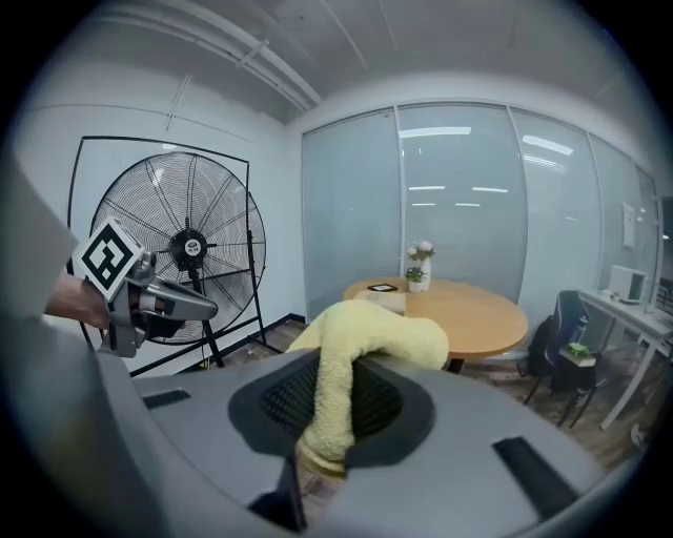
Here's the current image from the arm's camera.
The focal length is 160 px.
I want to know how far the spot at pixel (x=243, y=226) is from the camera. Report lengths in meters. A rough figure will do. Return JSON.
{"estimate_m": 1.13}
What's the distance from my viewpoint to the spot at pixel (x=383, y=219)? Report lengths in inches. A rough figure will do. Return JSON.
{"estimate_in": 53}
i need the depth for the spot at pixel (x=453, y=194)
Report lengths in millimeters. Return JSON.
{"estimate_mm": 1049}
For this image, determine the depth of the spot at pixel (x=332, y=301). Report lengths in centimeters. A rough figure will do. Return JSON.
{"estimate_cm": 171}
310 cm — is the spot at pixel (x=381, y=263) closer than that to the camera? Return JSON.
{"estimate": true}
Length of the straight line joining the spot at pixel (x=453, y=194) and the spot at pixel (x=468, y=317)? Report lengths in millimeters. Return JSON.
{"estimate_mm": 1048}
